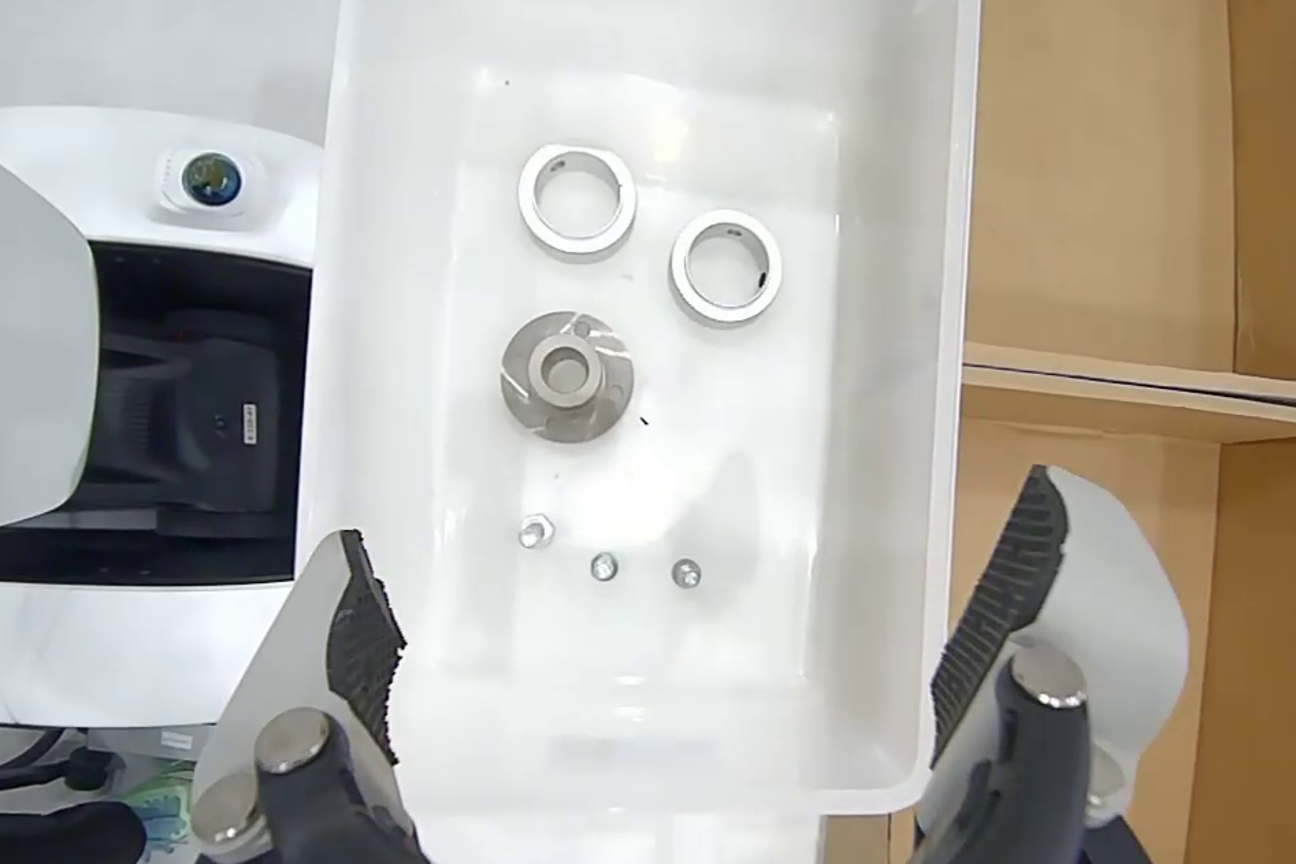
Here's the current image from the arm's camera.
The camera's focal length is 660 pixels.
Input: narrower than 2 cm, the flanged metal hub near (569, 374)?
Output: No
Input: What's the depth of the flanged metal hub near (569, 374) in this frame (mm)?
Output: 272 mm
